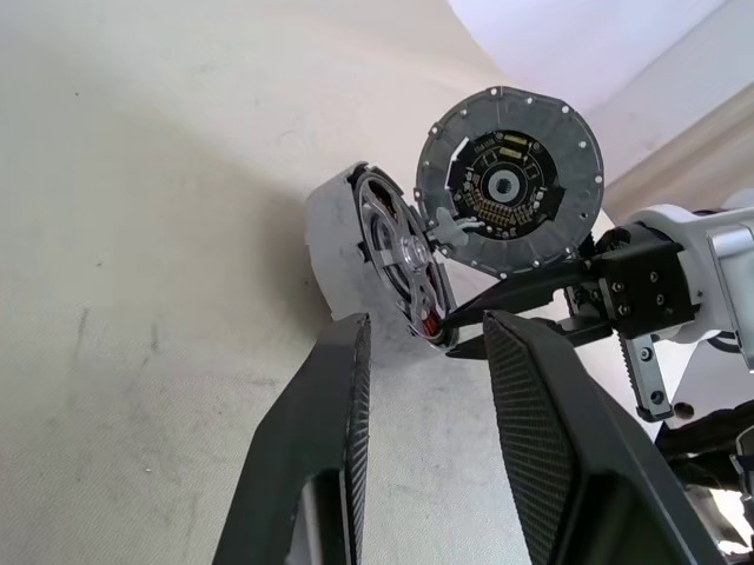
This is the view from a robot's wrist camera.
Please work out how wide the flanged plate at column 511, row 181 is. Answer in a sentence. The breadth of the flanged plate at column 511, row 181 is about 8.1 cm.
